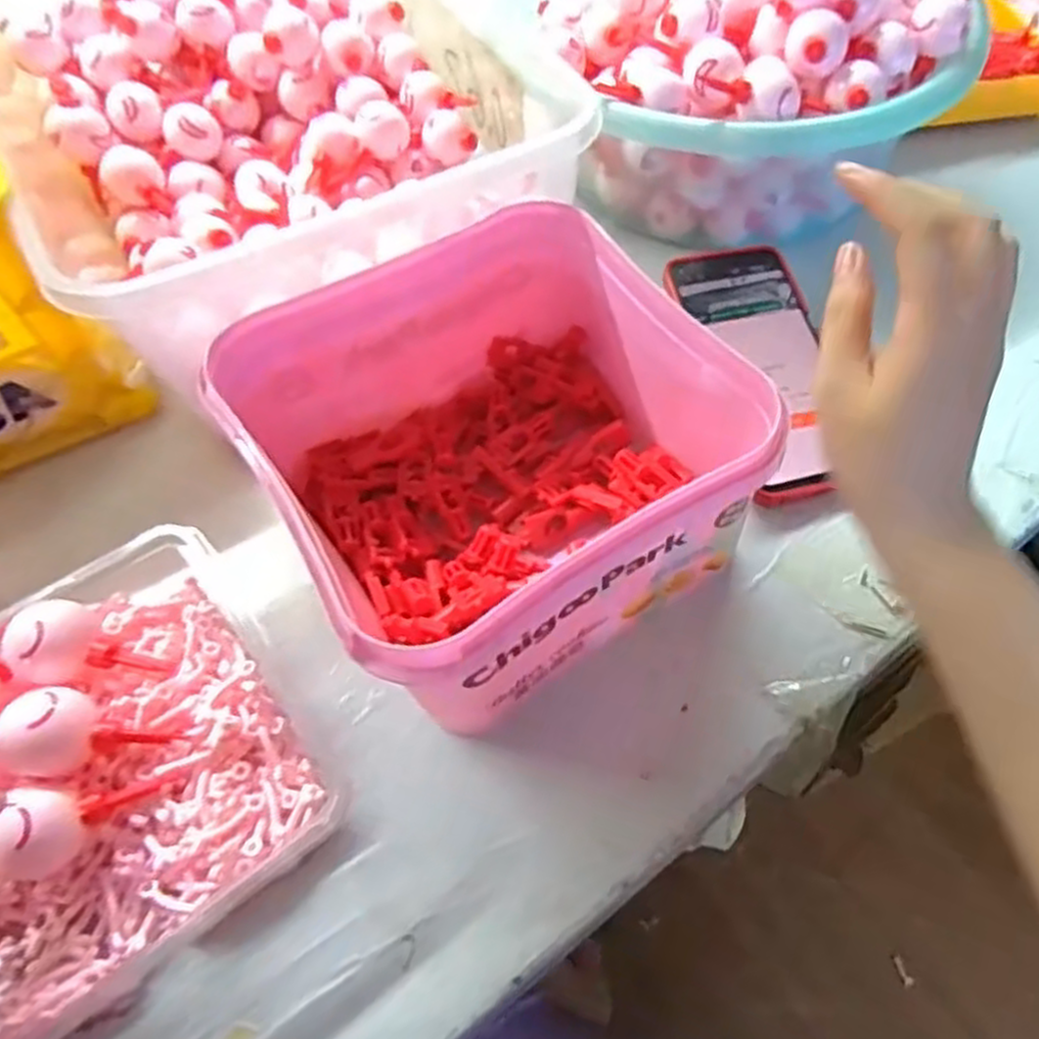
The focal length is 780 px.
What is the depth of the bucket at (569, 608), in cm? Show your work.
Edge pixels: (337, 635), (776, 388)
Physical span ~ 24.0 cm
Apparent span = sqrt((776 - 337)**2 + (635 - 388)**2) = 504 px
Distance = focal length * physical span / apparent span = 780 * 24.0 / 504 = 37.1 cm
